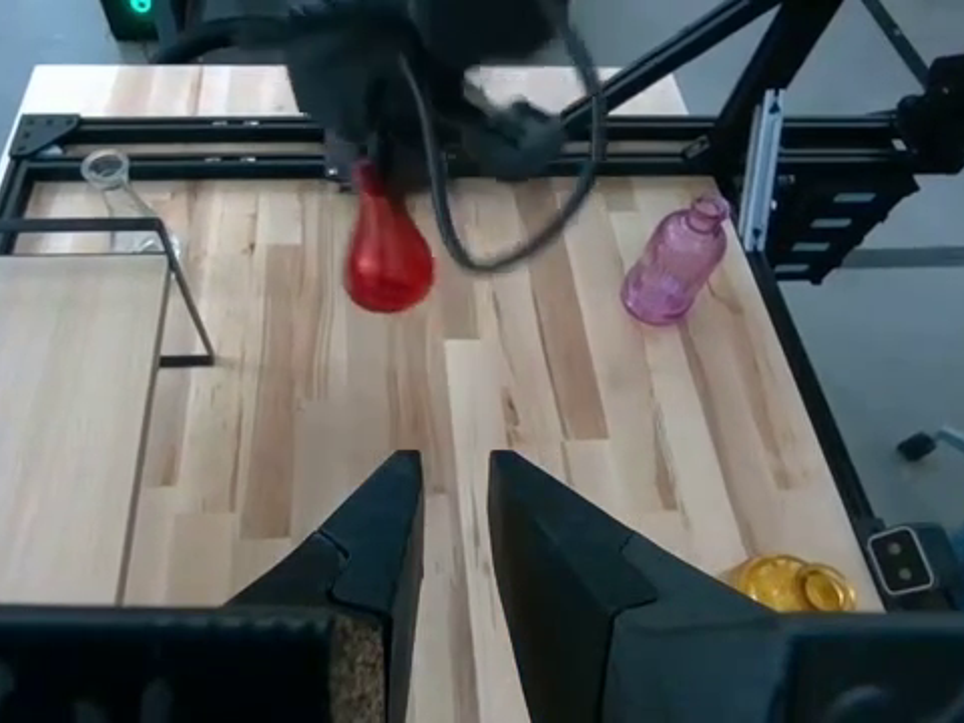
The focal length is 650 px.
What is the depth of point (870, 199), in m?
0.749
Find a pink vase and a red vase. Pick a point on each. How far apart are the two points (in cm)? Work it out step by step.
Pink vase: pixel (683, 254), depth ~ 54.5 cm
Red vase: pixel (388, 278), depth ~ 44.7 cm
Difference across the image ~ 24.8 cm
Depth difference = 54.5 - 44.7 = 9.8 cm
Total distance = sqrt(difference across the image**2 + depth difference**2) = sqrt(24.8**2 + 9.8**2) = 26.7 cm
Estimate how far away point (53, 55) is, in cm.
207.0
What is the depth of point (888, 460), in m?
1.483
